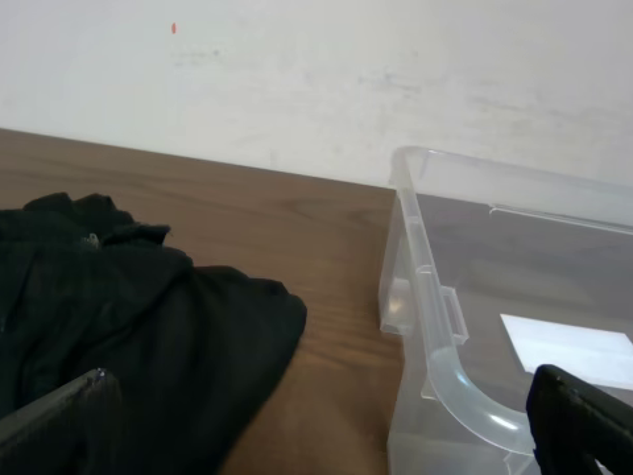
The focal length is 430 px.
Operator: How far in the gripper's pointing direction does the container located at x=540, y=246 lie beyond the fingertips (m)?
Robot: 0.279 m
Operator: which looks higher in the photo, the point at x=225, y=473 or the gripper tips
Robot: The gripper tips
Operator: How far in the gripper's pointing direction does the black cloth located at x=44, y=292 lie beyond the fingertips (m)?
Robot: 0.136 m
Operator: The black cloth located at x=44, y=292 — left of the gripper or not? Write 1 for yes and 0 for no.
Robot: 1
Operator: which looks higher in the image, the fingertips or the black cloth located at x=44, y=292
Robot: The black cloth located at x=44, y=292
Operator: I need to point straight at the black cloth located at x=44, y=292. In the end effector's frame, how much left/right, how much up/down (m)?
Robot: Left: 0.157 m / down: 0.064 m
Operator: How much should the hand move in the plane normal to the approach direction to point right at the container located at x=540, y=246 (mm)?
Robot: Right: 206 mm / down: 107 mm
